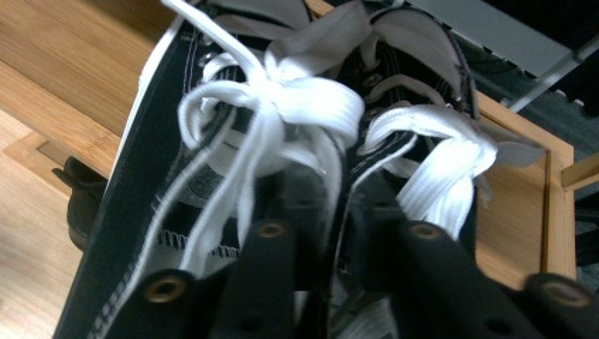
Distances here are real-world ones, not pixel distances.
From pixel (x=572, y=242) to pixel (x=537, y=36) it is 1.478 metres.
The depth of pixel (x=108, y=154) is 0.156 metres.
The range from the camera to pixel (x=572, y=242) is 0.207 metres.
In this photo, of pixel (x=58, y=311) and pixel (x=514, y=61), the one closer to the camera is pixel (x=58, y=311).
The segment joining pixel (x=139, y=37) and pixel (x=514, y=61) has a length of 1.639 metres.
Subtracting the depth of pixel (x=139, y=37) from that of pixel (x=537, y=36) gives 1.073 metres.
